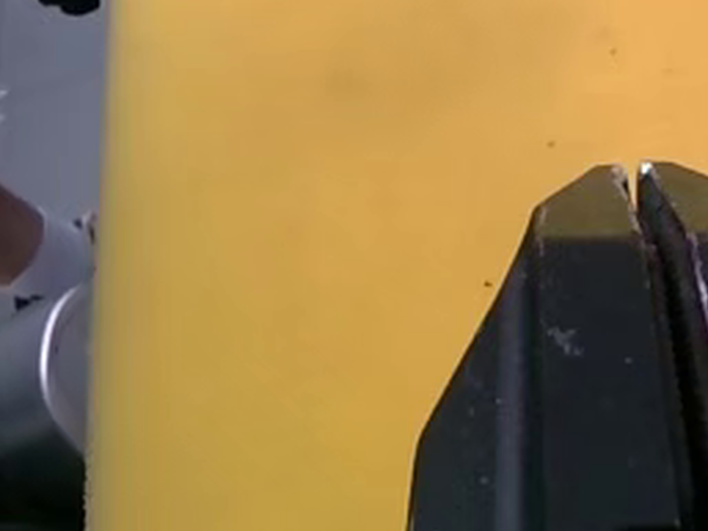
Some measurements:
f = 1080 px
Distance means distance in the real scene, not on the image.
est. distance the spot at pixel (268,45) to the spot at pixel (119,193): 0.050 m
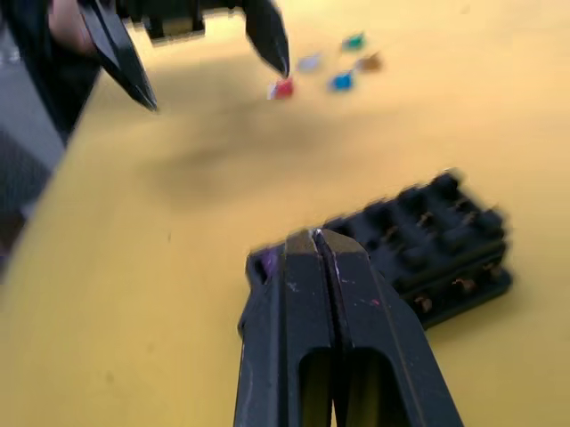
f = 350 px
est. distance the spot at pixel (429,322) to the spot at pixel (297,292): 0.089 m
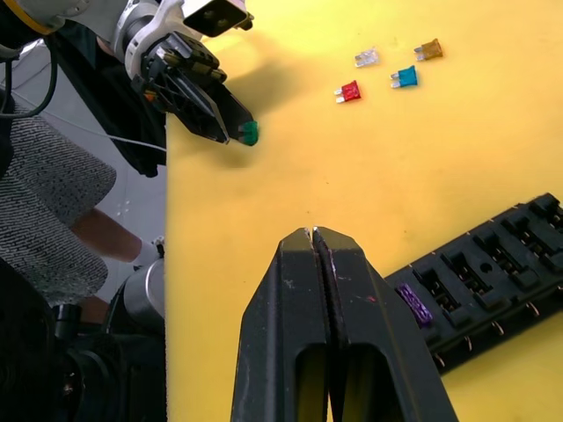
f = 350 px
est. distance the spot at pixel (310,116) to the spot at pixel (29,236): 0.516 m
